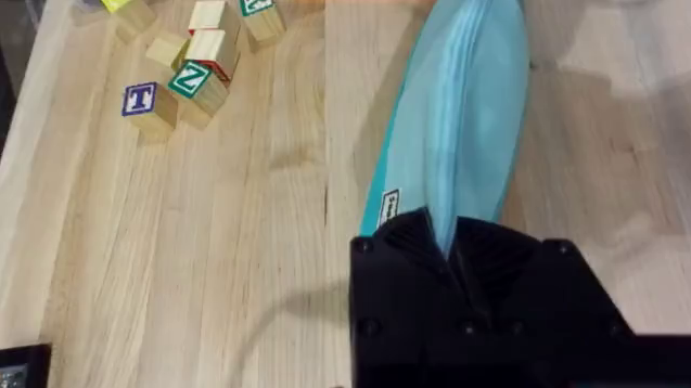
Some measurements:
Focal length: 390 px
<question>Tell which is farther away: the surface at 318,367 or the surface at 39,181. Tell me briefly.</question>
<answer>Farther: the surface at 39,181</answer>
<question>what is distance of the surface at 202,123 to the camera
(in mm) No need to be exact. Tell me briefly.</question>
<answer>About 338 millimetres.</answer>
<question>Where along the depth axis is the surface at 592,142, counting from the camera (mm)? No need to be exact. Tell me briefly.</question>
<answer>Looks like 272 millimetres.</answer>
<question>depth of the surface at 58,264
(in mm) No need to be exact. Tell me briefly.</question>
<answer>That's 323 millimetres.</answer>
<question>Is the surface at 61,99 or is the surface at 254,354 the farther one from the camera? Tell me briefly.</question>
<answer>My answer is the surface at 61,99.</answer>
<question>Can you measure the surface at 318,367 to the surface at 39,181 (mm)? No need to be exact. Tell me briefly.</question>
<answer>That's roughly 304 millimetres.</answer>
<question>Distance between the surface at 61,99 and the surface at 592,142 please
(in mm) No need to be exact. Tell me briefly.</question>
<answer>My estimate is 463 millimetres.</answer>
